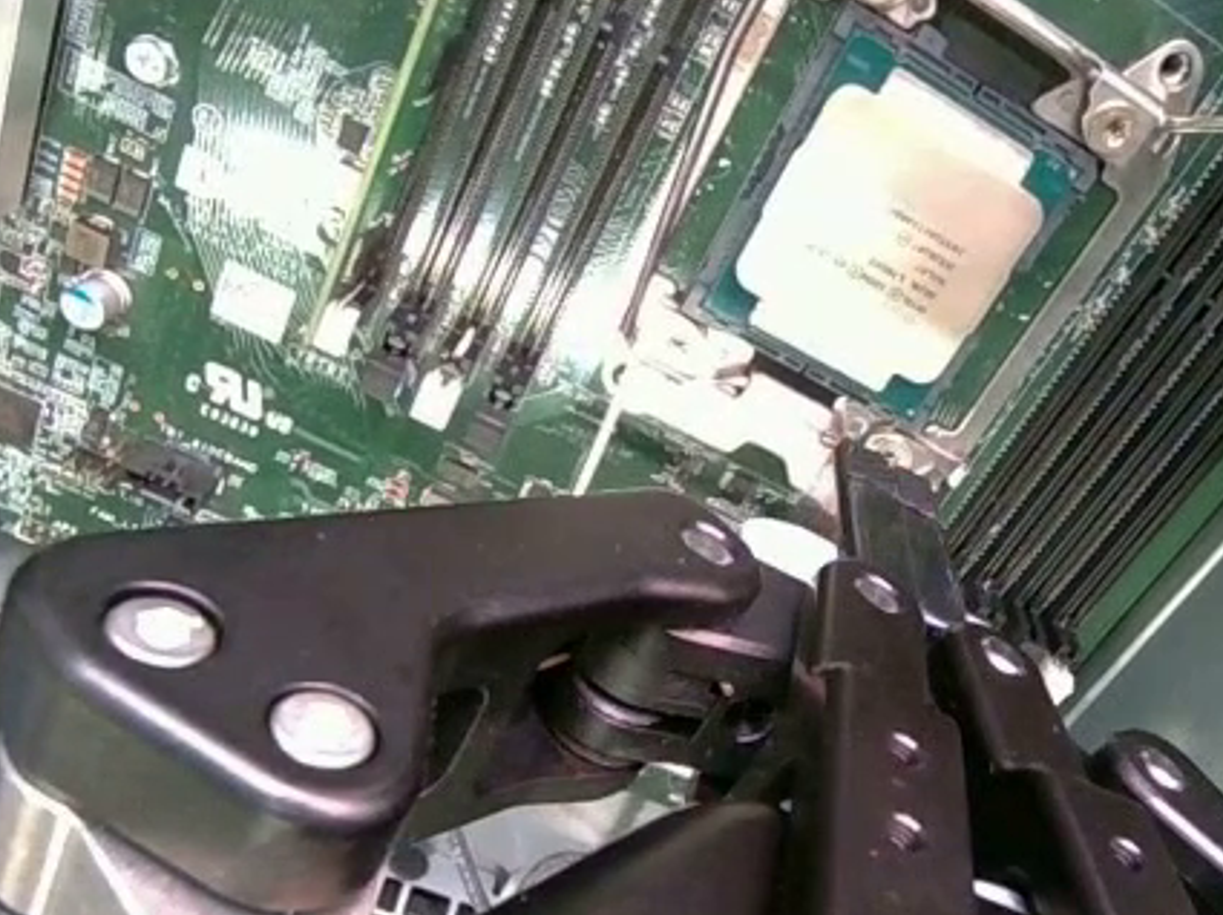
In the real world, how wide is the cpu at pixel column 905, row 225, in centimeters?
4.3 centimeters
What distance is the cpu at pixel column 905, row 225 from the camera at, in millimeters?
194 millimeters
